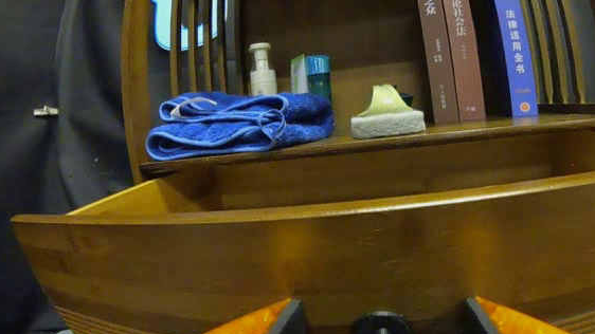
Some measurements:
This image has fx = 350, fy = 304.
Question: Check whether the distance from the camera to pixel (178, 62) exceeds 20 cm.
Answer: yes

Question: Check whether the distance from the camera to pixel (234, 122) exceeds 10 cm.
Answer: yes

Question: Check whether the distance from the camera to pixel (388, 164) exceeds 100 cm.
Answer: no

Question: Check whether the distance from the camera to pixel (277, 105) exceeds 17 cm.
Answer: yes

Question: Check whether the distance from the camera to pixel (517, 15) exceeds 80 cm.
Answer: no

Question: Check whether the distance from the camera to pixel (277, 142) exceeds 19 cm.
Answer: yes

